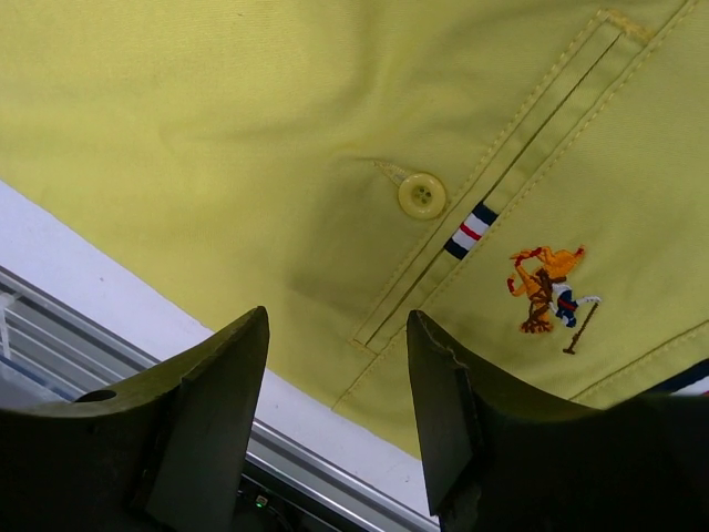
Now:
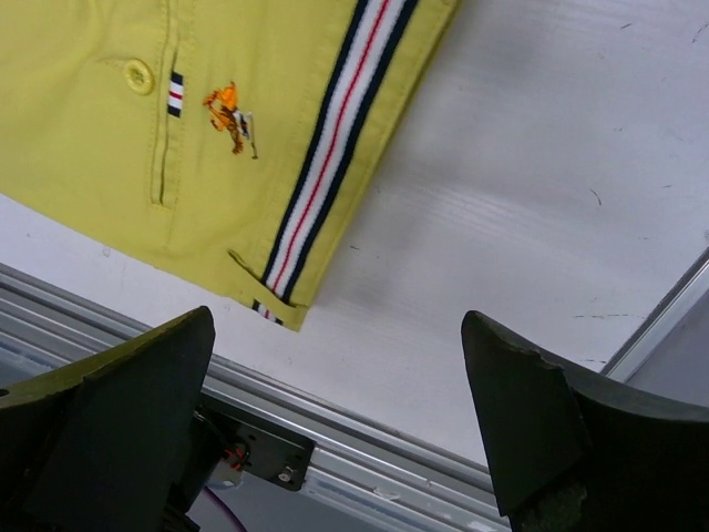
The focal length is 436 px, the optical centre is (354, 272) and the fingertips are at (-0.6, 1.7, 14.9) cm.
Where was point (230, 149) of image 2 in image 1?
[517, 322]
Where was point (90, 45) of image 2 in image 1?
[355, 136]
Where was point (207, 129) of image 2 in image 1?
[495, 286]
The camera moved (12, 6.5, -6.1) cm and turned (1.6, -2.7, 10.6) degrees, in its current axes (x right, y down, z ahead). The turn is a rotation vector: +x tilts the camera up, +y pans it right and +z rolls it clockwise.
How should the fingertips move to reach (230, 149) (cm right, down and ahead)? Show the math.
Same point in image 1: (517, 322)
Lens distortion: small
Without the rotation = (517, 322) rotated by (-1.6, 2.7, -10.6) degrees = (549, 302)
Parallax in x = 549 - 230 = 319 px
Pixels from centre = 549 - 354 = 195 px
Depth = (focal length · move right - pixels from centre · move ahead) / parallax = (436 · 12 - 195 · (-6.1)) / 319 = (5232 - (-1189.5)) / 319 = 6421.5 / 319 = 20.1 cm
Right of the camera = (x - centre x) · depth / focal length = (230 - 354) · 20.1 / 436 = -5.7 cm
Down from the camera = (y - centre y) · depth / focal length = (149 - 272) · 20.1 / 436 = -5.7 cm
From the fingertips = (right, down, depth) - fingertips = (-5.7, -5.7, 20.1) - (-0.6, 1.7, 14.9) = (-5.1, -7.4, 5.2) cm
Would closing now pinch that exact spot? no
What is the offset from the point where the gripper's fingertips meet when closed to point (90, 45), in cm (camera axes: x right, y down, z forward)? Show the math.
Same point in image 1: (355, 136)
Lens distortion: small
Without the rotation = (355, 136) rotated by (-1.6, 2.7, -10.6) degrees = (352, 149)
Parallax in x = 352 - 90 = 262 px
Pixels from centre = 352 - 354 = -2 px
Depth = (focal length · move right - pixels from centre · move ahead) / parallax = (436 · 12 - (-2) · (-6.1)) / 262 = (5232 - 12.2) / 262 = 5219.8 / 262 = 19.9 cm
Right of the camera ≈ -12.3 cm
Down from the camera ≈ -10.5 cm
From the fingertips = (right, down, depth) - fingertips = (-12.3, -10.5, 19.9) - (-0.6, 1.7, 14.9) = (-11.7, -12.2, 5.0) cm
Would closing now pinch that exact spot? no
